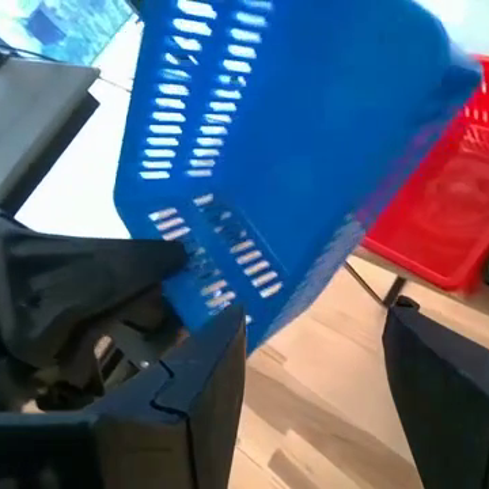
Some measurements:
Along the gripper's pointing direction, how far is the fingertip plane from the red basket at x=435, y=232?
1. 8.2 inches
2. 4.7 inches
1. 8.2 inches
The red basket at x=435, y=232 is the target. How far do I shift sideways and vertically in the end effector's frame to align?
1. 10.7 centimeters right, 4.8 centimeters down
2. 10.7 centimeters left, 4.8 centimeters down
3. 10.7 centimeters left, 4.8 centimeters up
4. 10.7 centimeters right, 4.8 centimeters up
1. 10.7 centimeters right, 4.8 centimeters down
